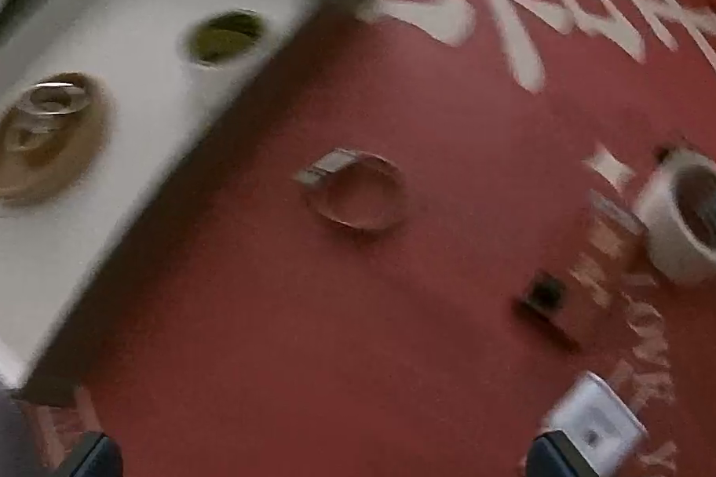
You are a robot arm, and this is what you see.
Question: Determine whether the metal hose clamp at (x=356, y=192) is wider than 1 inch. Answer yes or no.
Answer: yes

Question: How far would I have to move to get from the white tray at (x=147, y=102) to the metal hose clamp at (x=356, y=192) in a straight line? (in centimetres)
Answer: approximately 12.6 centimetres

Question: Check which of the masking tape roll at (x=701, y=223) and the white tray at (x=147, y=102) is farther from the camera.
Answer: the white tray

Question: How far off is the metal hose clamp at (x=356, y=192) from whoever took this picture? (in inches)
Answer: approximately 8.0 inches

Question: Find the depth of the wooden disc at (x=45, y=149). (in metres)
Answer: approximately 0.213 metres

